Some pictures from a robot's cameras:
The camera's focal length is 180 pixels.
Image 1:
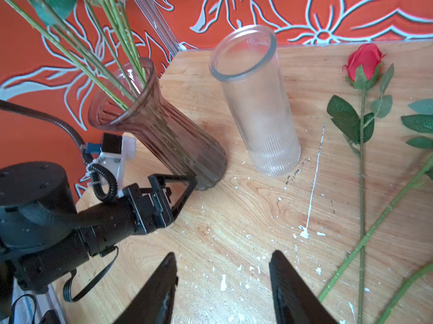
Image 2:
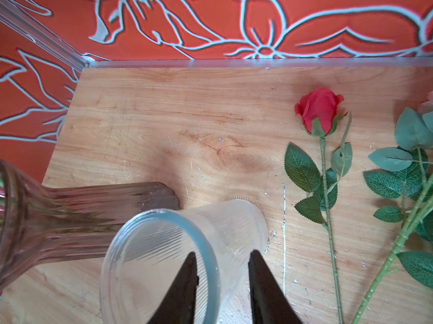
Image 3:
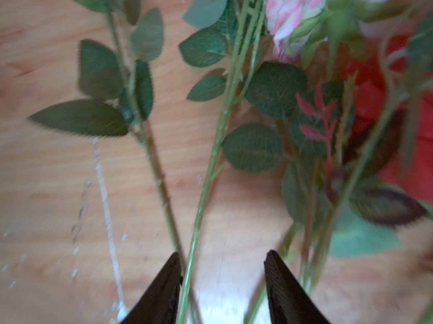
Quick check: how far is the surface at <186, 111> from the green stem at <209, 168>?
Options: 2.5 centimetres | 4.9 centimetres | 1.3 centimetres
4.9 centimetres
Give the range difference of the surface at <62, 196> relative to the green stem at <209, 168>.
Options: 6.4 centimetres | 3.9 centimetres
3.9 centimetres
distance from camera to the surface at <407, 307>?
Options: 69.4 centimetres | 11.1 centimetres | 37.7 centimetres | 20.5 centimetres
11.1 centimetres
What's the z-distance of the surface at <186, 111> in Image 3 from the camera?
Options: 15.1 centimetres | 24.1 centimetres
15.1 centimetres
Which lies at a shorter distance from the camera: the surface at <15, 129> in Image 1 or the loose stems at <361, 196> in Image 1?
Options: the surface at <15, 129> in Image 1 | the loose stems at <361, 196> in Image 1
the loose stems at <361, 196> in Image 1
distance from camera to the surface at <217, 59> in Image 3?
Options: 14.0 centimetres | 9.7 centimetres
14.0 centimetres
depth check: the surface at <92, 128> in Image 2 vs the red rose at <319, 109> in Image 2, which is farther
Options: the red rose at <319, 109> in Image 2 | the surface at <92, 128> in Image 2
the surface at <92, 128> in Image 2
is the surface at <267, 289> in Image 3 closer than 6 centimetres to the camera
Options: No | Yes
No
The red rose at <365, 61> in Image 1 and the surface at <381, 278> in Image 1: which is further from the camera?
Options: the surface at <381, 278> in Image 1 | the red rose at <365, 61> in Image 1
the red rose at <365, 61> in Image 1
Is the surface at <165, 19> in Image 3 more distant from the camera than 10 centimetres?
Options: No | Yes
Yes
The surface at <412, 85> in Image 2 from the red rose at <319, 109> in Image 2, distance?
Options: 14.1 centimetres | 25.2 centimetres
14.1 centimetres
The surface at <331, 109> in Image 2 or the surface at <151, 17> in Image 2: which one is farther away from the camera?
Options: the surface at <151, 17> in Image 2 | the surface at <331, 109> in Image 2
the surface at <151, 17> in Image 2
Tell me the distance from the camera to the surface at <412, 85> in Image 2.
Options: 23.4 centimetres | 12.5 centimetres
23.4 centimetres
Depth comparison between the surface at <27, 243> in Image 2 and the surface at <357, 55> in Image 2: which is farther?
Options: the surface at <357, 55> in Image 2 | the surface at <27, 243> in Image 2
the surface at <357, 55> in Image 2
